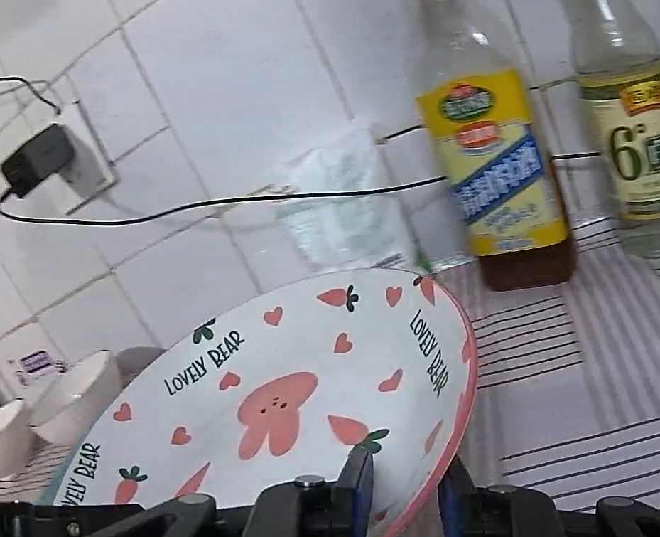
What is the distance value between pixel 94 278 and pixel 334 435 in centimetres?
44.3

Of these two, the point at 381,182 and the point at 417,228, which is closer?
the point at 381,182

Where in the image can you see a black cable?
(196, 205)

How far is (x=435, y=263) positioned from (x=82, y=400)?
1.149ft

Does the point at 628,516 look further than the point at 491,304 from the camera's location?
No

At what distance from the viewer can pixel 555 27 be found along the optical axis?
0.361m

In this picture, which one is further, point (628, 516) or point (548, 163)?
point (548, 163)

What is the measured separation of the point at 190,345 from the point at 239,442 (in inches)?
2.61

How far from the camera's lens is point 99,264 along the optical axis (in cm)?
53.9

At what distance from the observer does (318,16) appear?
1.297 feet

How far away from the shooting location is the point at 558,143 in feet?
1.316

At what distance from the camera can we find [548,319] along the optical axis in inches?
13.12

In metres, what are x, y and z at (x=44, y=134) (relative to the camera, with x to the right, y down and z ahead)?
(-0.269, -0.133, 0.437)

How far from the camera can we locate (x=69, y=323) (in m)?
0.585

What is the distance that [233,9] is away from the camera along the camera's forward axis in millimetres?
402

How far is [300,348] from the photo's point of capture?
25.0cm

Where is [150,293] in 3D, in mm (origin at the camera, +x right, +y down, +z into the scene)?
(-191, 22, 543)

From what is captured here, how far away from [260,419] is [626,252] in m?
0.300
